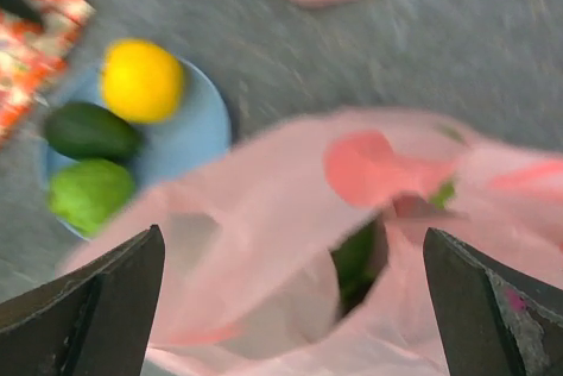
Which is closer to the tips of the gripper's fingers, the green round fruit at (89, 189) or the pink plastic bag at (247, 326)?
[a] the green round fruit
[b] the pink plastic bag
[b]
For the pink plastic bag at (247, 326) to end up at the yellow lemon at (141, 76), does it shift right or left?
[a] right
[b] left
[b]
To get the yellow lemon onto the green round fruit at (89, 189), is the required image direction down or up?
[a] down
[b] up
[a]
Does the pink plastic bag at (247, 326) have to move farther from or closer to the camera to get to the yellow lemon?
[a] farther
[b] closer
[a]
